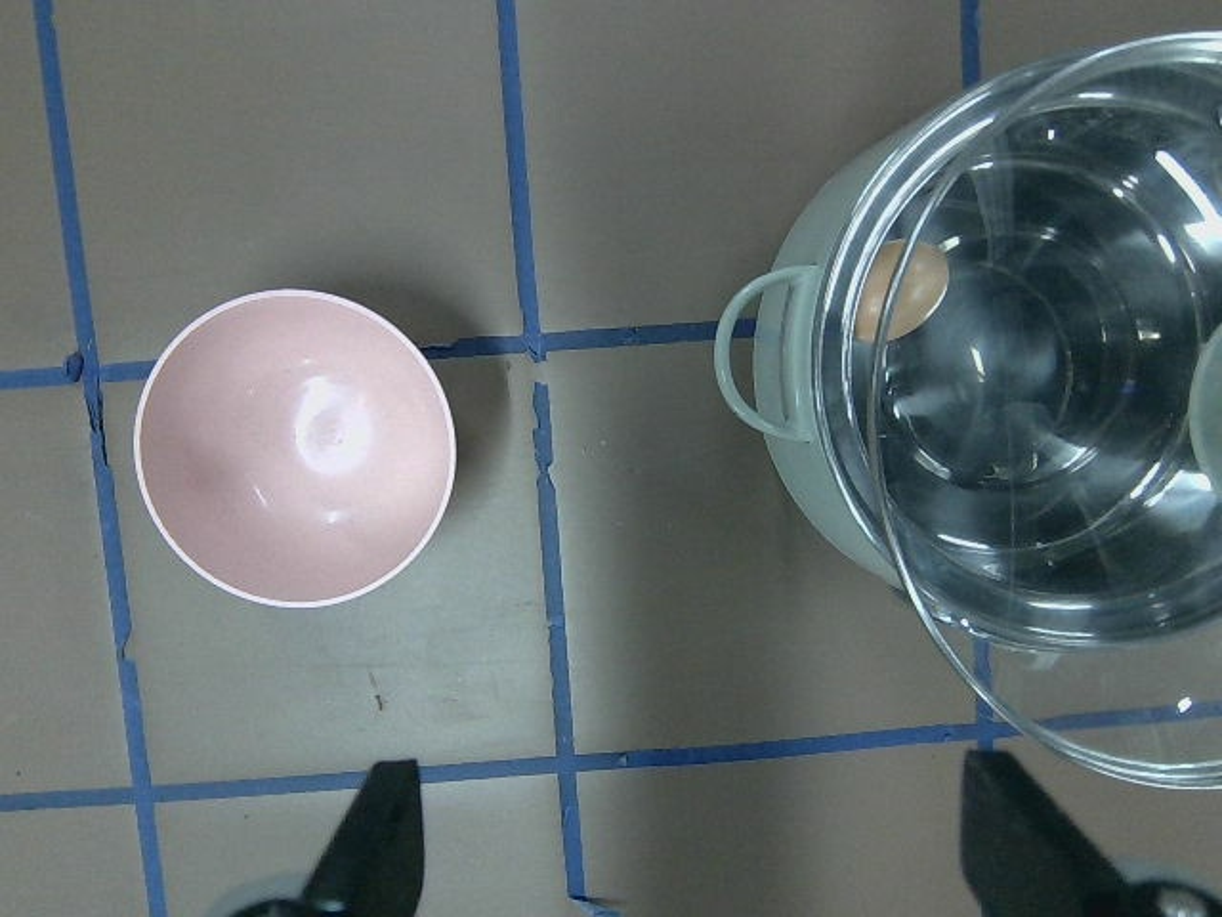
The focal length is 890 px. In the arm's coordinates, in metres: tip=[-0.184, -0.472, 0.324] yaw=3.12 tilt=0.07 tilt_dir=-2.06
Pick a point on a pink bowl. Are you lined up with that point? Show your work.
Pink bowl: pixel (294, 425)
Going straight down, the gripper lands at: (626, 533)
Error right in the image: about -0.175 m
Error up in the image: about 0.063 m
Image right, in the arm's axes = (cos(yaw), sin(yaw)) = (cos(3.12), sin(3.12)) = (-1.000, 0.022)
Image up, in the arm's axes = (-sin(yaw), cos(yaw)) = (-0.022, -1.000)
Move = error right * image right + error up * image up = -0.175 * (-1.000, 0.022) + 0.063 * (-0.022, -1.000) = (0.174, -0.067) m
New position = tip + move = (-0.184, -0.472) + (0.174, -0.067) = (-0.010, -0.539) m
Length of the move = sqrt(0.174^2 + (-0.067)^2) = 0.186 m
Lined up (within 0.02 m)? 0.186 >= 0.02, so no
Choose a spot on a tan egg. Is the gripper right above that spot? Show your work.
Tan egg: pixel (927, 277)
Going straight down, the gripper lands at: (626, 533)
Error right in the image: about 0.137 m
Error up in the image: about 0.126 m
Image right, in the arm's axes = (cos(yaw), sin(yaw)) = (cos(3.12), sin(3.12)) = (-1.000, 0.022)
Image up, in the arm's axes = (-sin(yaw), cos(yaw)) = (-0.022, -1.000)
Move = error right * image right + error up * image up = 0.137 * (-1.000, 0.022) + 0.126 * (-0.022, -1.000) = (-0.140, -0.123) m
New position = tip + move = (-0.184, -0.472) + (-0.140, -0.123) = (-0.324, -0.595) m
Length of the move = sqrt((-0.140)^2 + (-0.123)^2) = 0.186 m
Lined up (within 0.02 m)? 0.186 >= 0.02, so no
